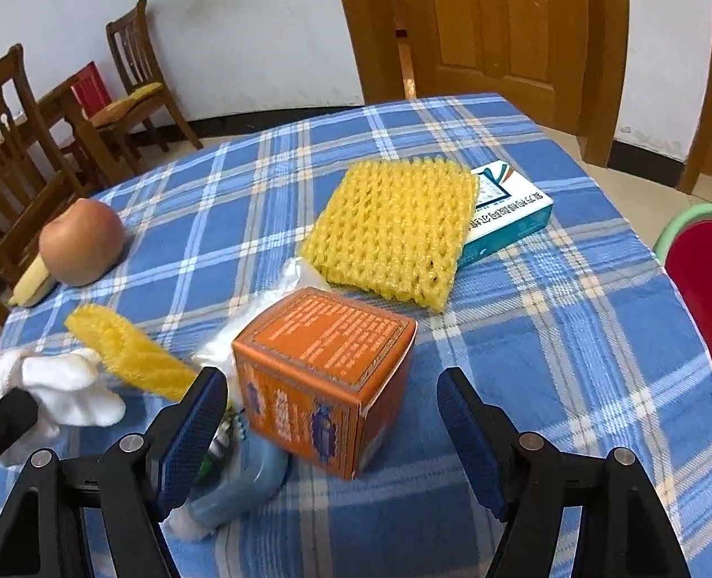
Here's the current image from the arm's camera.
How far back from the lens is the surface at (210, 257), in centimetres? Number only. 21.5
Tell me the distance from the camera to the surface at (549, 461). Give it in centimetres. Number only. 6.6
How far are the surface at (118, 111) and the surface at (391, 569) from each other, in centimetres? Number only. 172.9
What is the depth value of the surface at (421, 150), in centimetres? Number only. 25.0
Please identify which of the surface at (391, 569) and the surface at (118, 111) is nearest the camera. surface at (391, 569)
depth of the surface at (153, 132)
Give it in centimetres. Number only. 162.4
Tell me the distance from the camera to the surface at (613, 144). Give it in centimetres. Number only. 92.0
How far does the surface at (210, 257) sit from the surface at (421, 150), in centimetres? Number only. 17.4
